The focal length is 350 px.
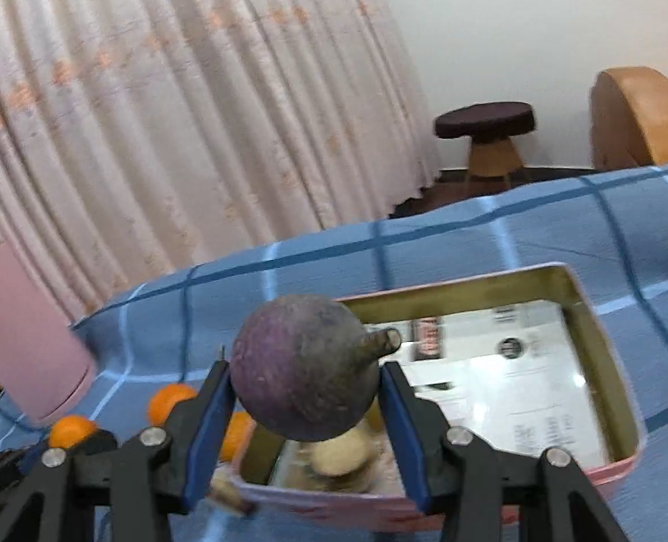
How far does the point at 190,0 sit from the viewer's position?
0.952m

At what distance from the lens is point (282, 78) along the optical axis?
1.328 meters

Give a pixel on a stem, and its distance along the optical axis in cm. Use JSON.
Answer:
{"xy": [377, 345], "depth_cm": 9.8}

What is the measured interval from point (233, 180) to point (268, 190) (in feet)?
0.558

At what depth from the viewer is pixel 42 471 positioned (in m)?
0.048

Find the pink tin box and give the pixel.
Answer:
(617, 405)

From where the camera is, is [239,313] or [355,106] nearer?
[239,313]

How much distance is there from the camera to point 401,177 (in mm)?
2149

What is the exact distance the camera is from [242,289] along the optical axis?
33.0 centimetres

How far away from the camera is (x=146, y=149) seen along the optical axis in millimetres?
983

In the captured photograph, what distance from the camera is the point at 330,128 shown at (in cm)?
160.4

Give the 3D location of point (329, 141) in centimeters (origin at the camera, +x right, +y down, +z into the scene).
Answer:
(-1.4, -61.9, 159.3)

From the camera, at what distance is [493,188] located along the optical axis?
186.2 centimetres

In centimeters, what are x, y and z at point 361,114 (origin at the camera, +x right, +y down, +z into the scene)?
(16.9, -88.0, 182.3)

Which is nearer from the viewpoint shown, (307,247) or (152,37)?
(307,247)

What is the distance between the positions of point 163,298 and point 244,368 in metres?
0.309

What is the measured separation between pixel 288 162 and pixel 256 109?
0.253 m

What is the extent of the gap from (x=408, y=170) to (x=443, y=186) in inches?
13.84

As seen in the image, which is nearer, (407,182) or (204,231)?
(204,231)
